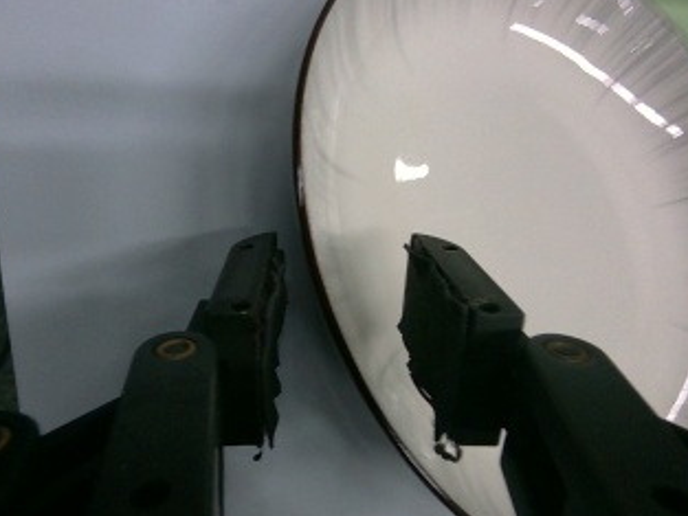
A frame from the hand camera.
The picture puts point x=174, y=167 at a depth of 11.5cm.
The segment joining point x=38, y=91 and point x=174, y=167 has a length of 3.5cm.
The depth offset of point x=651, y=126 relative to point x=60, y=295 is 9.4cm.
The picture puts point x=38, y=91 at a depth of 10.4cm.
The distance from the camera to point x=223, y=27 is 13.0cm.
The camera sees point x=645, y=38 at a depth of 18.6cm.
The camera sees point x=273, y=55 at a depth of 13.5cm.
